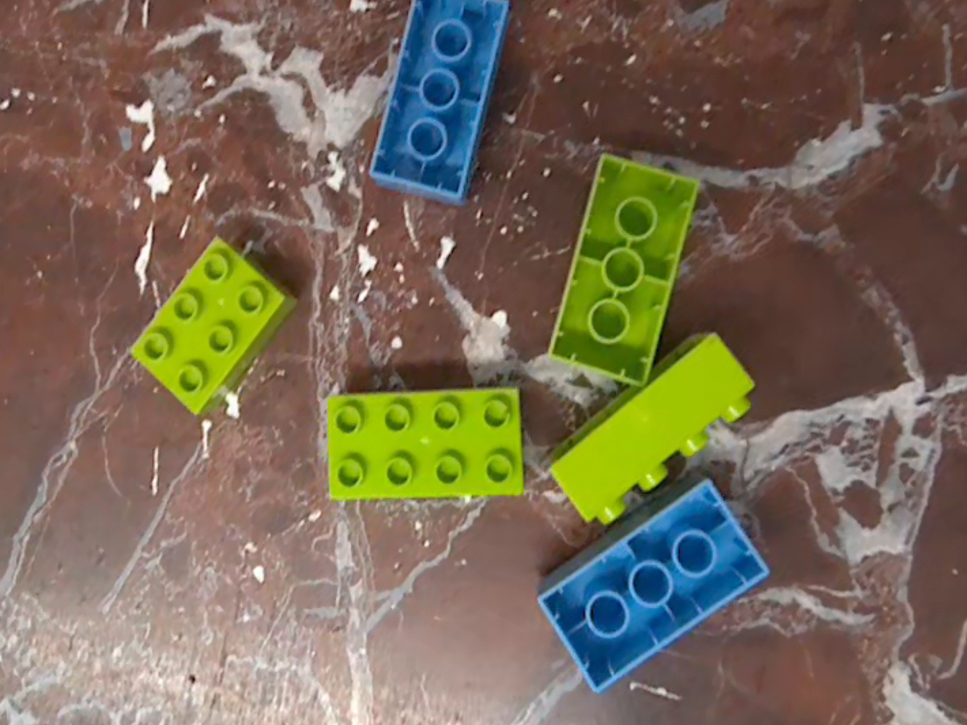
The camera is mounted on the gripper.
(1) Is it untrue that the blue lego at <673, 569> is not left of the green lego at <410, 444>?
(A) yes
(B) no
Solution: B
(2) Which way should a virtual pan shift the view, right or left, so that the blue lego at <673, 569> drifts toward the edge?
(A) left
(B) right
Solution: A
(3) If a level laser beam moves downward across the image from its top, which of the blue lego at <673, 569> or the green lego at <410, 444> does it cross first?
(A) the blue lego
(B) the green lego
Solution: B
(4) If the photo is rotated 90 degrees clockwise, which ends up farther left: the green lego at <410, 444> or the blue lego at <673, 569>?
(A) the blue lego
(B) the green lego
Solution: A
